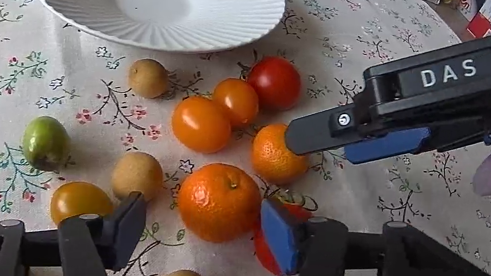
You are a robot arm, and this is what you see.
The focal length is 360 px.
Moving the center of a region of interest from the small brown fruit at (149, 77) over to the red tomato at (273, 82), is the horizontal move to the left or right?
=> right
Suppose the picture is spun 180°: on which side of the red tomato at (273, 82) does the small brown fruit at (149, 77) land, right or left?
=> right
Is it wrong to say that the yellow tomato at (80, 201) sits right of the large mandarin at (219, 201) from the camera's point of view?
=> yes
In pixel coordinates where y counts downward from the top row, which of the large mandarin at (219, 201) or the green fruit at (45, 142) has the larger y value?
=> the large mandarin
If a scanner read this picture from top to bottom, which of the red tomato at (273, 82) or the large mandarin at (219, 201) would get scanned last?
=> the large mandarin
